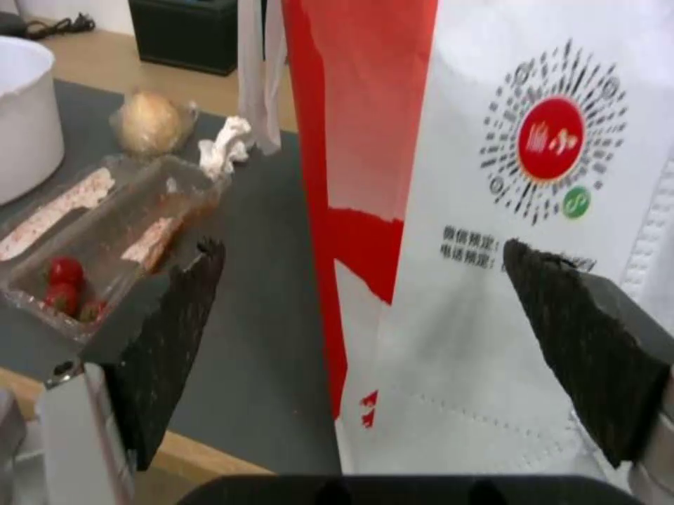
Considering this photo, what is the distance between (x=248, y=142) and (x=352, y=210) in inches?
14.62

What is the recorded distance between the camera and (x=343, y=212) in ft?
0.548

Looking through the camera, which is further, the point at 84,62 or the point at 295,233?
the point at 84,62

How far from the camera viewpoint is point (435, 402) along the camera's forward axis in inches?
6.92

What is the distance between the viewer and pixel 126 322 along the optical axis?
8.0cm

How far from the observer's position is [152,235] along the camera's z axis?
0.363 meters

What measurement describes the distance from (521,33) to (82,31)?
3.380 feet

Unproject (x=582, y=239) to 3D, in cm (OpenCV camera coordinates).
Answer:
(9.5, -0.4, 13.2)

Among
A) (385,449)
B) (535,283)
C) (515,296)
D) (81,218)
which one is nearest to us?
(535,283)

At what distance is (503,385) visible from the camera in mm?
165

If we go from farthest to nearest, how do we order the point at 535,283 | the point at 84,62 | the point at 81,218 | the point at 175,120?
the point at 84,62 → the point at 175,120 → the point at 81,218 → the point at 535,283

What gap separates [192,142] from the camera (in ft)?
1.701

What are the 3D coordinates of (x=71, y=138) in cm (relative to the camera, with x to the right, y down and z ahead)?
(-39.0, -12.5, 49.6)

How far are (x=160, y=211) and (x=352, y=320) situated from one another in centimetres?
30.5

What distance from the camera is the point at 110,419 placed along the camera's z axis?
69mm

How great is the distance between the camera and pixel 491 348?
158 mm

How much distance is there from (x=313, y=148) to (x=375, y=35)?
5.8cm

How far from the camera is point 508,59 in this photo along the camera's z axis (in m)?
0.116

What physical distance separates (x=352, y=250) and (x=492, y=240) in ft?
0.205

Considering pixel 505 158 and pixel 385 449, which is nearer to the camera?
pixel 505 158

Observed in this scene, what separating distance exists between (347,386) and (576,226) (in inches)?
5.15

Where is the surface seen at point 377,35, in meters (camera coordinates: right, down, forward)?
(0.015, -0.063, 0.132)

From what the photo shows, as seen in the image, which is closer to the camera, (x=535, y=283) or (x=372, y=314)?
(x=535, y=283)
